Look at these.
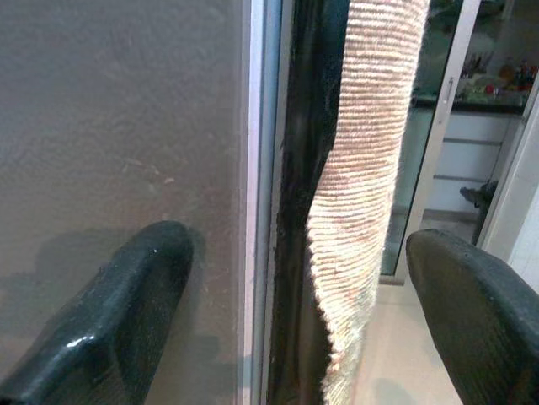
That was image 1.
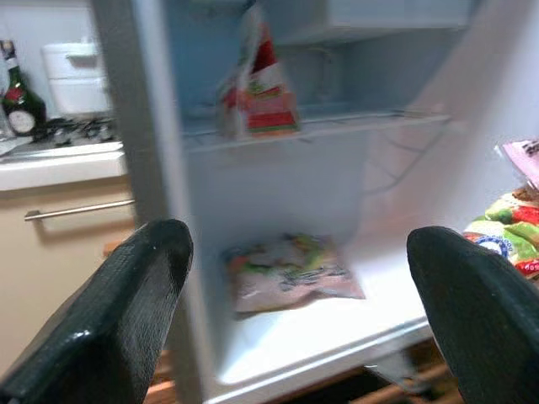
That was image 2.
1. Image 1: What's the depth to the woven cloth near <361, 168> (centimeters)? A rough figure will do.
9 cm
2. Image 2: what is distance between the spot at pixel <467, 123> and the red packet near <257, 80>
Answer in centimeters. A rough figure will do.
25 cm
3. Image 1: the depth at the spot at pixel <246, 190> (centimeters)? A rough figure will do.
10 cm
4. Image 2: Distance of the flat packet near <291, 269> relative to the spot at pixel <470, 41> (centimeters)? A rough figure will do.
32 cm
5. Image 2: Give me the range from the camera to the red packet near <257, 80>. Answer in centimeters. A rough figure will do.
32 cm
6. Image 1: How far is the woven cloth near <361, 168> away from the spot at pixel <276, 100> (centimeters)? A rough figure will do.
3 cm
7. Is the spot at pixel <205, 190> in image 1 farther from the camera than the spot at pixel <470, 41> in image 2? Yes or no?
no
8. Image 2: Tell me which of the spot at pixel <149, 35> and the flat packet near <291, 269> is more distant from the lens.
the flat packet near <291, 269>
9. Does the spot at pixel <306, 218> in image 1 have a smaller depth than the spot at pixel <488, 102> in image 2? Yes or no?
yes
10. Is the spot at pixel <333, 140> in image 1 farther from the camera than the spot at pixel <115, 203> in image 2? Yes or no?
no
